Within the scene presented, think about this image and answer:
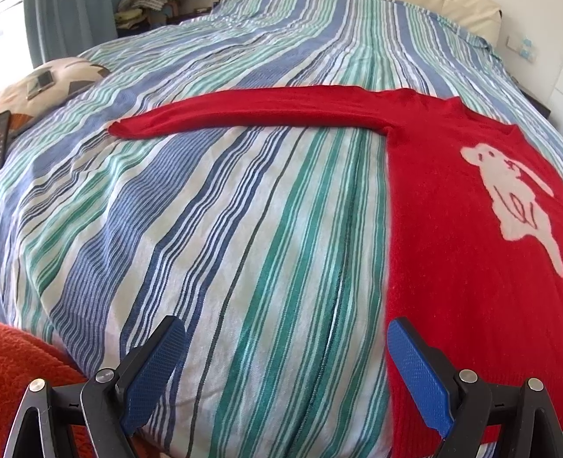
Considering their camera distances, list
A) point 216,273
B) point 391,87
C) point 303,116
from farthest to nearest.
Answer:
1. point 391,87
2. point 303,116
3. point 216,273

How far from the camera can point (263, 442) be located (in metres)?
0.113

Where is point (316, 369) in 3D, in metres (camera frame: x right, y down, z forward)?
(0.018, 0.075, 0.130)

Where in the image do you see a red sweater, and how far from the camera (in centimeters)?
(455, 269), 15.8 centimeters

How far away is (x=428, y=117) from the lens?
0.304 meters

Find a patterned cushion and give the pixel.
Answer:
(65, 83)

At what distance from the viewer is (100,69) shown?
1.356 feet

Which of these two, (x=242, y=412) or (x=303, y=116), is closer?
(x=242, y=412)

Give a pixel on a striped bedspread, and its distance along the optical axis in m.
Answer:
(209, 234), 0.178 m

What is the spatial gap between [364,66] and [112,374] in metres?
0.574

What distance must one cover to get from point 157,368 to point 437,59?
113.4 cm

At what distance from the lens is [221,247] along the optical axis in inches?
6.78

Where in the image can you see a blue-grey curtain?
(68,1)

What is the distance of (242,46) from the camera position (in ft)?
1.698

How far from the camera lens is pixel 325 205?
0.653 feet

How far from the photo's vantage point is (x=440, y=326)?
0.134 meters

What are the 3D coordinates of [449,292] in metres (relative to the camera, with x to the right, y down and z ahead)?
(0.109, 0.040, 0.148)

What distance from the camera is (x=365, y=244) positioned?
0.589ft

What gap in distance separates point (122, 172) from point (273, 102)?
0.179 meters

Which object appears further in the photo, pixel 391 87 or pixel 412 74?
pixel 412 74

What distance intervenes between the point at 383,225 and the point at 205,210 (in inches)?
5.17
